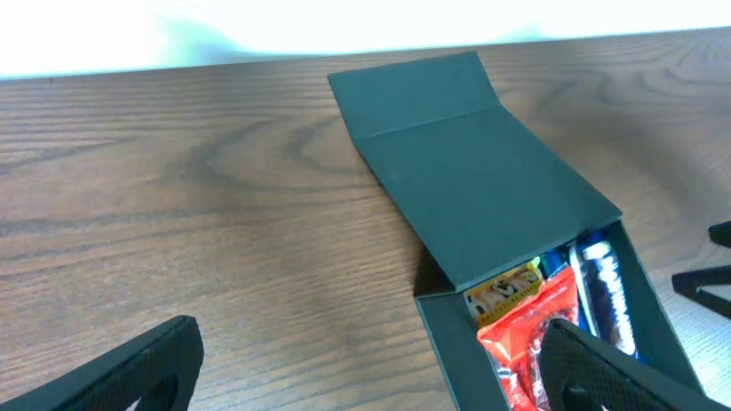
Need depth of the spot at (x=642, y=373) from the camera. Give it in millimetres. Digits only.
65
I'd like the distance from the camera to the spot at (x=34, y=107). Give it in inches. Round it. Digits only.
12
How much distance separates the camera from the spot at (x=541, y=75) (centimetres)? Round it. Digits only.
49
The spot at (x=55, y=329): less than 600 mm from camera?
Yes
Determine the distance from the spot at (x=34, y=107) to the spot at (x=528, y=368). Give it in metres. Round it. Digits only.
0.44
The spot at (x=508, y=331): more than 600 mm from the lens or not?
No
